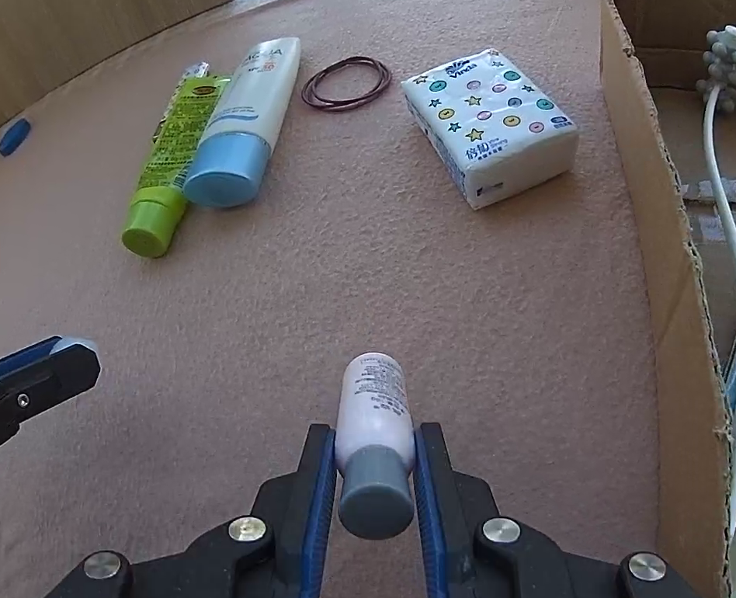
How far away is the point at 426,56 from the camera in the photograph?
264mm

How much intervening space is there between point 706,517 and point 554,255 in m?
0.120

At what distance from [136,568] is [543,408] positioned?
0.446 ft

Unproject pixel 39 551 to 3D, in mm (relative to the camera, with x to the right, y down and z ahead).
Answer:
(-177, 133, 185)

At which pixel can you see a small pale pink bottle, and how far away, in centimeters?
(375, 410), 11.6 centimeters

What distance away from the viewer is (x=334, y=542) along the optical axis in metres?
0.155

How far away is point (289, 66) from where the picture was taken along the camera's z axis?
27.0 centimetres

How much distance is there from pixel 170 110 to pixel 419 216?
21.6cm

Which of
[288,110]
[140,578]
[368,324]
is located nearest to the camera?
[140,578]

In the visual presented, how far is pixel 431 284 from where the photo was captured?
192 mm

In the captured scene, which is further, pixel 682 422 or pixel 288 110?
pixel 288 110

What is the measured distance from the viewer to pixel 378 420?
112 mm

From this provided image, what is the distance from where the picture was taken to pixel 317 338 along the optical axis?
196 millimetres

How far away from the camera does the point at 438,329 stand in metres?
0.182

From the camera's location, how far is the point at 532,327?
0.171 m

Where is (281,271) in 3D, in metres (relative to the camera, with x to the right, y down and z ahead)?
(-0.040, -0.013, 0.217)

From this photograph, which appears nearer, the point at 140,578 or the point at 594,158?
the point at 140,578

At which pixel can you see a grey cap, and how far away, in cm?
[375, 494], 9.2 cm

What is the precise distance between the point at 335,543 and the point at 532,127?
0.582 ft
